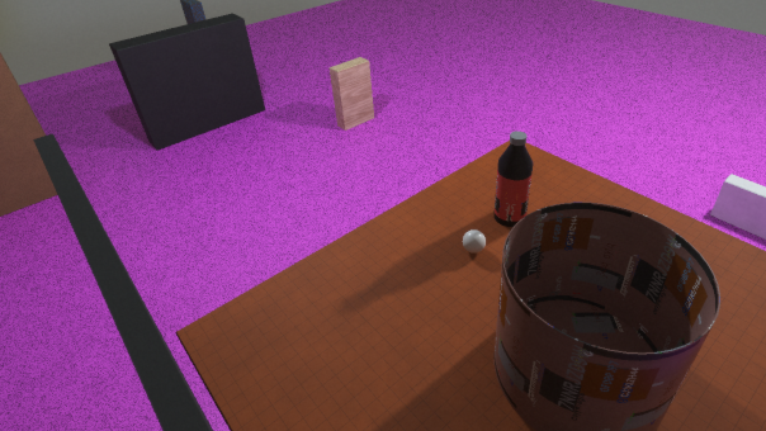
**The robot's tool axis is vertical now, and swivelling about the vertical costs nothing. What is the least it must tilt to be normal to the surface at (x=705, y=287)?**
90°

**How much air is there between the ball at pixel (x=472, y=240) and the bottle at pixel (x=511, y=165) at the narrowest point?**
71 millimetres

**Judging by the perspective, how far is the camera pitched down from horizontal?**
40°

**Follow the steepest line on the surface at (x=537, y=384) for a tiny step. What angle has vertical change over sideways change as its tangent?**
89°

